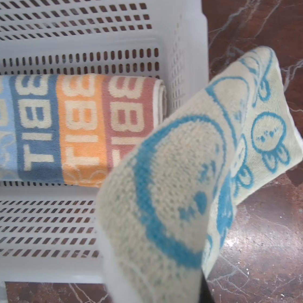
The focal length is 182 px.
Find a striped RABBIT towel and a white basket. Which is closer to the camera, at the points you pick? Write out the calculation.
Striped RABBIT towel: pixel (59, 124), depth: about 21.9 cm
White basket: pixel (187, 35), depth: about 13.4 cm
Depths: 13.4 < 21.9
Closer: white basket
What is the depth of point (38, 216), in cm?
22.6
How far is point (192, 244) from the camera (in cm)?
6.0
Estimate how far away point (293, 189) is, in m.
0.25
